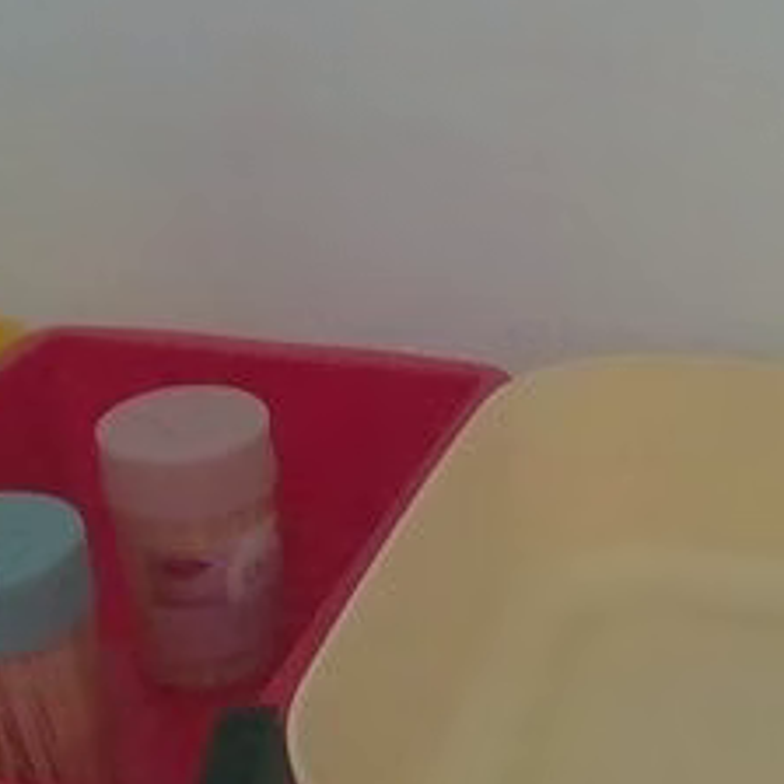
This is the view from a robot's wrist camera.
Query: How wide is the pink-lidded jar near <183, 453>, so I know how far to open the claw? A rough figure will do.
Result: 43 mm.
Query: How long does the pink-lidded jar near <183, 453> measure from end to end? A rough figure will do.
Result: 88 mm.
